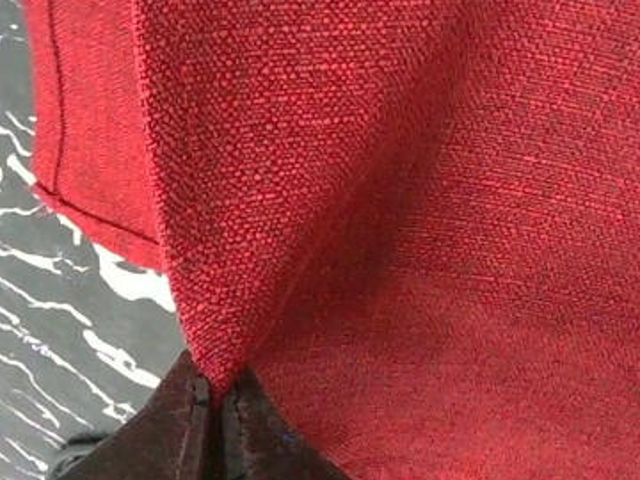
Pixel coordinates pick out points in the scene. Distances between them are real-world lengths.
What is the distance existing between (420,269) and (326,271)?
0.070 ft

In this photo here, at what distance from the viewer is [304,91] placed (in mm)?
121

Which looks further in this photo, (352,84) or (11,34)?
(11,34)

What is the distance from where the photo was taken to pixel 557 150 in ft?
0.476

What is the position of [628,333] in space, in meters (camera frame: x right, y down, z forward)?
(0.062, 0.019, 0.163)

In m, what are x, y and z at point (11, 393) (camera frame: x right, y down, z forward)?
(-0.146, 0.073, 0.346)

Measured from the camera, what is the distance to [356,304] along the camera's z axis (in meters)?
0.160

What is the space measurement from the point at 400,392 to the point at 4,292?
183mm

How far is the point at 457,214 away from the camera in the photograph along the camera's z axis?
6.01 inches

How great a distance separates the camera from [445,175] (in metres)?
0.148

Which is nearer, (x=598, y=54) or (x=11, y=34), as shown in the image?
(x=598, y=54)

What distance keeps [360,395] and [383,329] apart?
18 mm

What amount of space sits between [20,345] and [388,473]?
0.618 feet

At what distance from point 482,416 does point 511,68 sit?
84mm

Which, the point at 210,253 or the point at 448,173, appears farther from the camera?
the point at 448,173

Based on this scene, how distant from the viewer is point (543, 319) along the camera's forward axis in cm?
16.5

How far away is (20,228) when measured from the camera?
26.0cm

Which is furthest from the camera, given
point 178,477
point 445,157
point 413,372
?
point 413,372

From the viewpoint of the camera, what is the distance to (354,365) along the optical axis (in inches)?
6.68

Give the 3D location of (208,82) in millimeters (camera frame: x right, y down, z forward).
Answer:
(-17, -23, 115)

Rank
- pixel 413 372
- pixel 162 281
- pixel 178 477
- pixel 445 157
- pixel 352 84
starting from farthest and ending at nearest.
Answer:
pixel 162 281
pixel 413 372
pixel 445 157
pixel 352 84
pixel 178 477

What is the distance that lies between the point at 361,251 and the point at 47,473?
30.1cm

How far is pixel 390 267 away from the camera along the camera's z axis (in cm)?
15.8
